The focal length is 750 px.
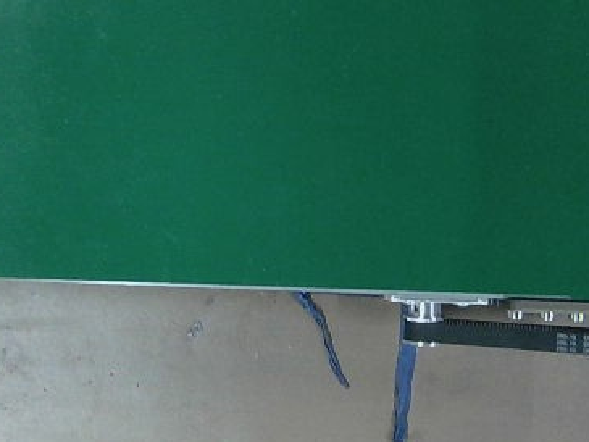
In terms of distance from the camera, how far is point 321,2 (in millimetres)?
344

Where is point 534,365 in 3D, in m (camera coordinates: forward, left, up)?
(0.409, -0.132, -0.079)

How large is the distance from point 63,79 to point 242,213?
0.340 ft

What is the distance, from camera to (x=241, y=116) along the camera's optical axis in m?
0.345

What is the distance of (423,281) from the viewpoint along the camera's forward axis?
0.341 metres

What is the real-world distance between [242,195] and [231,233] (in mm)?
18

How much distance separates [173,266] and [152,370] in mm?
95

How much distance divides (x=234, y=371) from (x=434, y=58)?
0.644 ft

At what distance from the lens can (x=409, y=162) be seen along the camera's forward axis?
1.128 ft

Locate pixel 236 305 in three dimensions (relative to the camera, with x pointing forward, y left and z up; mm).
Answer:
(411, 32, -47)

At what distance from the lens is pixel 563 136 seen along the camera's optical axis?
344 millimetres

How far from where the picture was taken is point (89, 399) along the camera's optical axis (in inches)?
16.16

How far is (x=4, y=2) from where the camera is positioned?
347 millimetres

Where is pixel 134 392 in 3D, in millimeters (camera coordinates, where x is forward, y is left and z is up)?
(411, 88, -95)

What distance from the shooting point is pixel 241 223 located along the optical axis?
13.52 inches

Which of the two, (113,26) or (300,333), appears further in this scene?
(300,333)

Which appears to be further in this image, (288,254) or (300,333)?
(300,333)

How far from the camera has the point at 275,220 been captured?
13.52 inches

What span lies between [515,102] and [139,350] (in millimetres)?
235

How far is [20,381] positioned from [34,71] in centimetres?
17.3

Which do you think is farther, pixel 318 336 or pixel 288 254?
pixel 318 336
